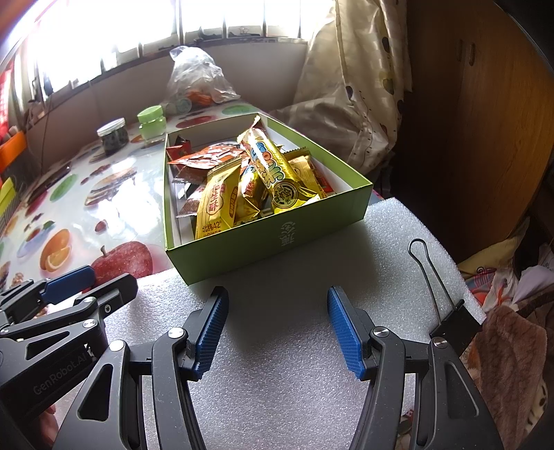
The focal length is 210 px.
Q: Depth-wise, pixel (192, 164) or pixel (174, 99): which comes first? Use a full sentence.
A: Of pixel (192, 164) and pixel (174, 99), nearest the camera position is pixel (192, 164).
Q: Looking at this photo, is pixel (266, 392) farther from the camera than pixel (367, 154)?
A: no
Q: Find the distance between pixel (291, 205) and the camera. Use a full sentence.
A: Pixel (291, 205) has a depth from the camera of 0.144 m.
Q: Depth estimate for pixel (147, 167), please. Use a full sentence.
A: Pixel (147, 167) lies at roughly 0.261 m from the camera.
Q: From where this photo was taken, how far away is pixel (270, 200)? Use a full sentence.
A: The distance between the lens and pixel (270, 200) is 0.151 m.
